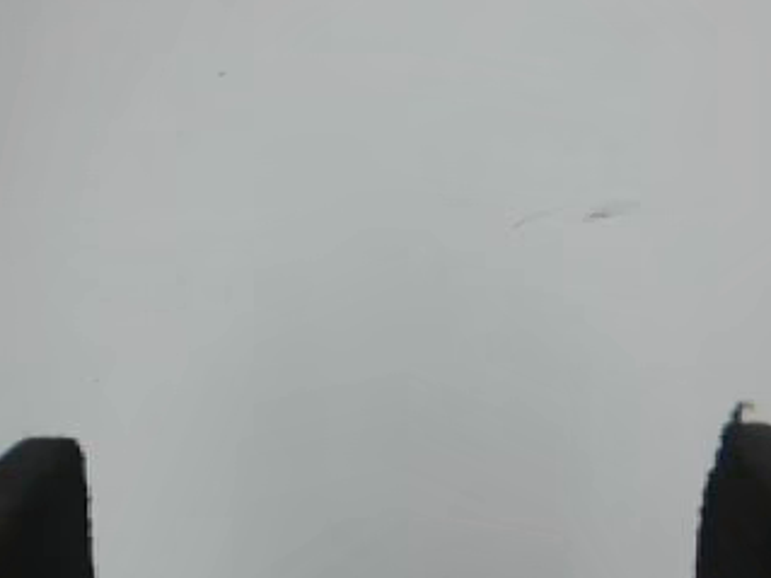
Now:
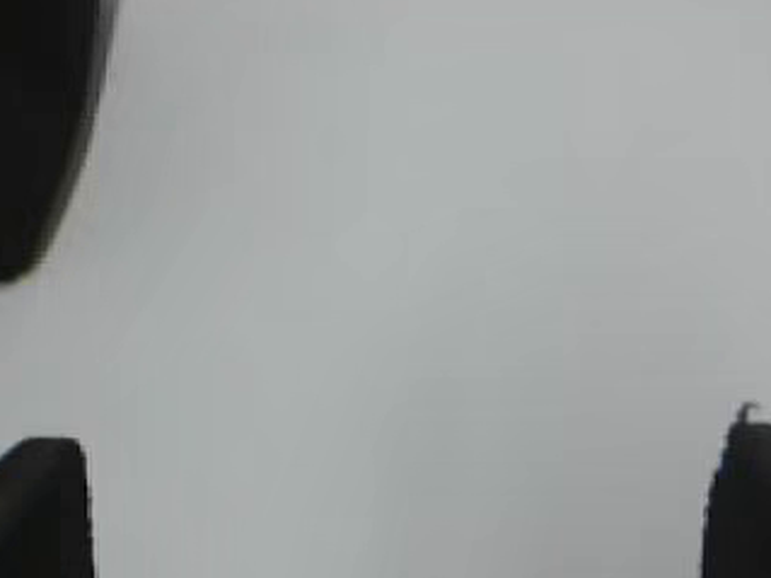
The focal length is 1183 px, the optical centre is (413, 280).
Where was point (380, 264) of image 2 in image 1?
[137, 193]
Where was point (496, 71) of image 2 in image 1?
out of view
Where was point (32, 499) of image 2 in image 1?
on the gripper
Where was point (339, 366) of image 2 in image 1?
[97, 298]
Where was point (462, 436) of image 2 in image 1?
[230, 359]
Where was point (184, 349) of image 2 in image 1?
out of view
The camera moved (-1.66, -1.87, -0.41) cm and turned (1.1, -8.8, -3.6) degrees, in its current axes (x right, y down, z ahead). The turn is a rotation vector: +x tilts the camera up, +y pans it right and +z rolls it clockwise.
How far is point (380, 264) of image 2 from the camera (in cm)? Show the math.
In image 1: (137, 193)
Lens distortion: small
Without the rotation = (137, 193) rotated by (-1.1, 8.8, 3.6) degrees = (329, 206)
Disparity in y = 206 - 264 = -58 px
Pixels from centre = 206 - 280 = -74 px
Depth = (focal length * move down - pixels from centre * move ahead) / disparity = (1183 * (-1.87) - (-74) * (-0.41)) / (-58) = (-2212.21 - 30.34) / (-58) = -2242.55 / (-58) = 38.7 cm
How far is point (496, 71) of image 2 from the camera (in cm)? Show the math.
In image 1: out of view, so can't triangulate
Estimated depth: about 43.8 cm
